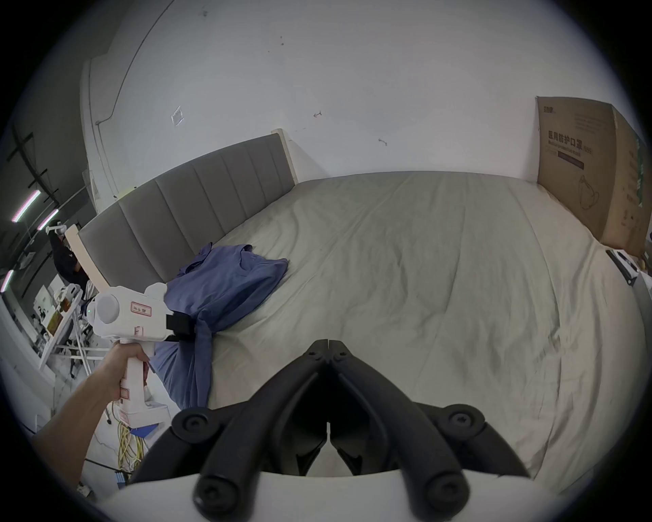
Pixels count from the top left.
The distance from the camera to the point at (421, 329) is 23.9 centimeters.
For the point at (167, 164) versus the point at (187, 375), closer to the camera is the point at (187, 375).
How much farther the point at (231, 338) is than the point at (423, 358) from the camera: 9.5 centimeters.
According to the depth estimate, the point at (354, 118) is 84.3 centimeters from the camera.
